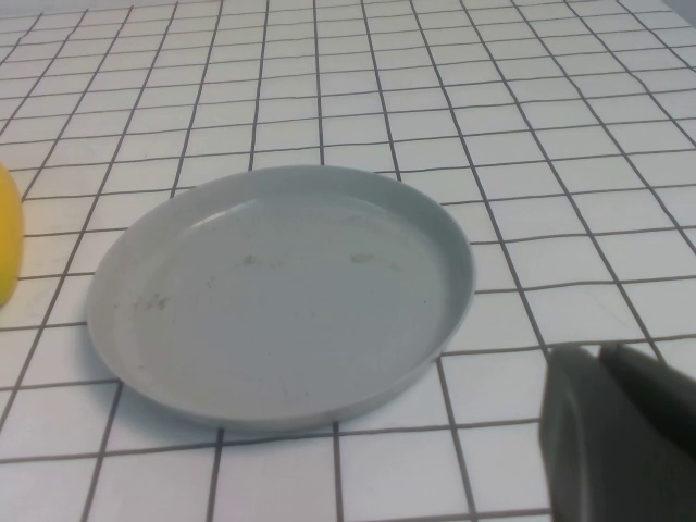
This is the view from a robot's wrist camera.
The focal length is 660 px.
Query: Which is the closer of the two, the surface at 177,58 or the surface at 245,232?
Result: the surface at 245,232
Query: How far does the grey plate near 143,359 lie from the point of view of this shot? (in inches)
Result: 12.1 inches
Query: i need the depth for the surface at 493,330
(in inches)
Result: 12.2 inches
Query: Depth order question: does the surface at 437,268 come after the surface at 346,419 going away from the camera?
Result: yes
